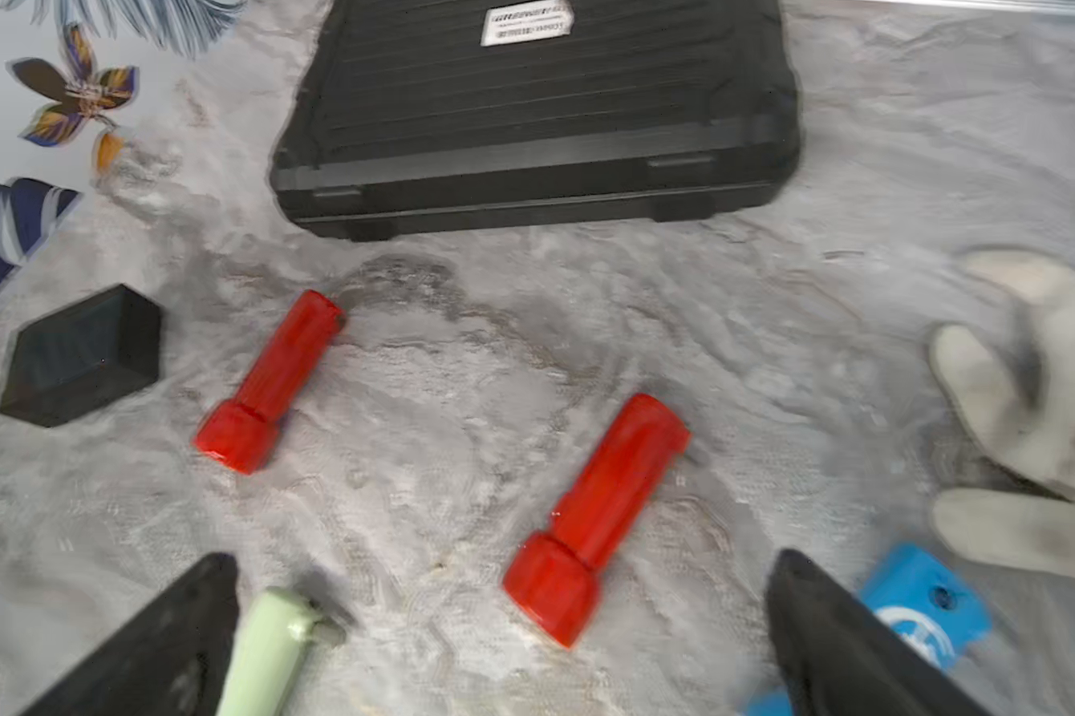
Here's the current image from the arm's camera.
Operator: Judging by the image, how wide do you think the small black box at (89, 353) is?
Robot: 80 mm
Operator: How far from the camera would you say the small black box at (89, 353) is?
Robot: 411 mm
